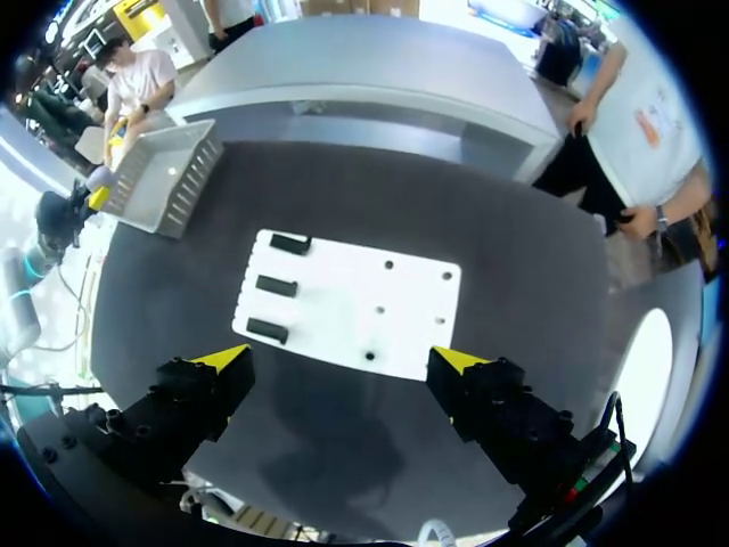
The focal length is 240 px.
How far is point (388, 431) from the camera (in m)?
0.263
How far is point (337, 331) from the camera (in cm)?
30.0
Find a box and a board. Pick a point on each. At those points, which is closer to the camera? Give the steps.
Box: at (164, 178), depth ≈ 41.8 cm
Board: at (353, 302), depth ≈ 30.7 cm
Depths: 30.7 < 41.8
Closer to the camera: board
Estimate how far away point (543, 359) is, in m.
0.257
